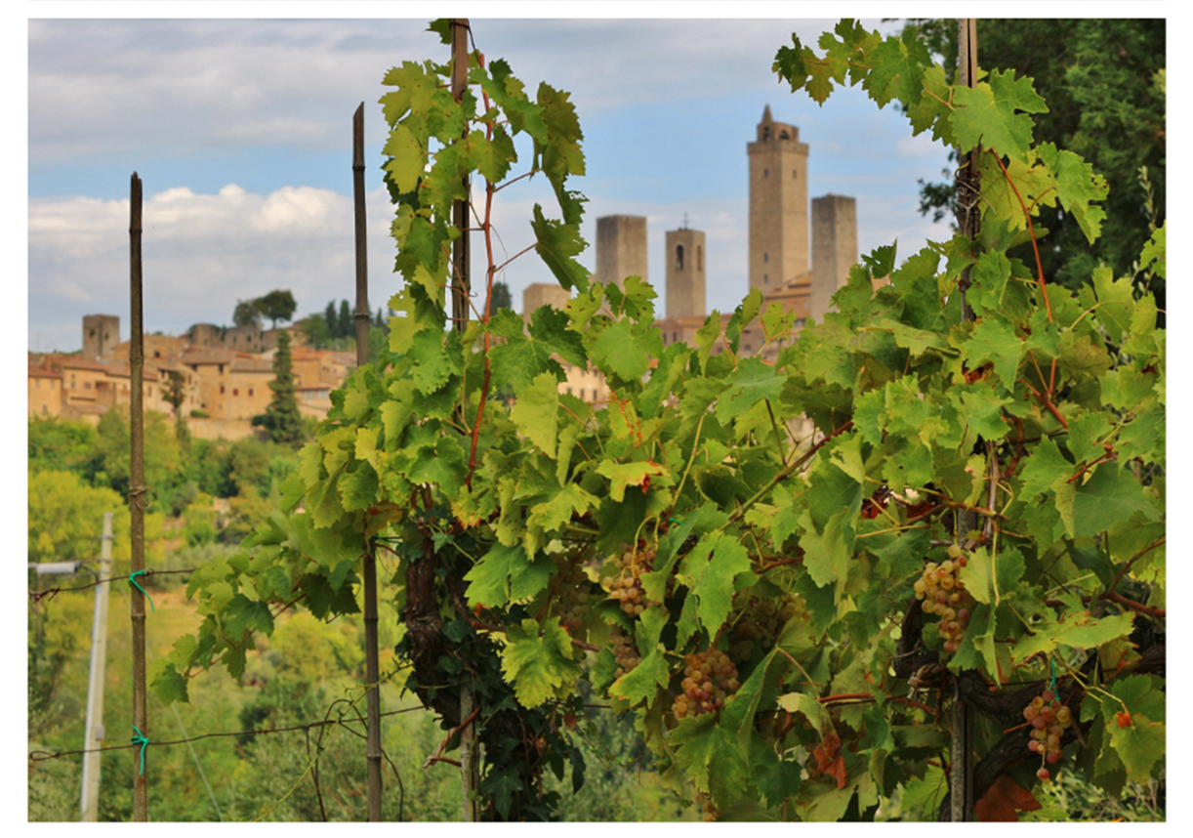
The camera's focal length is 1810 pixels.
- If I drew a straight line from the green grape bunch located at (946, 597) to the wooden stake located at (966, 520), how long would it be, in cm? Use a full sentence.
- The distance from the green grape bunch located at (946, 597) to the wooden stake located at (966, 520) is 17 cm.
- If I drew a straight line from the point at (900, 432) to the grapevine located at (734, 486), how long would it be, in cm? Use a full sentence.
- The distance from the point at (900, 432) to the grapevine located at (734, 486) is 50 cm.
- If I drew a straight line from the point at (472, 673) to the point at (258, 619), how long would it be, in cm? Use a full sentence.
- The distance from the point at (472, 673) to the point at (258, 619) is 46 cm.
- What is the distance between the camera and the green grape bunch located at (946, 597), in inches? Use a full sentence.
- From the lens, the green grape bunch located at (946, 597) is about 114 in away.
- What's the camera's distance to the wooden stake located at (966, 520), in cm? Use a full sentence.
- The estimated depth of the wooden stake located at (966, 520) from the camera is 300 cm.
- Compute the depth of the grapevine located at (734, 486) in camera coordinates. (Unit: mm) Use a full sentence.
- The z-distance from the camera to the grapevine located at (734, 486) is 3299 mm.
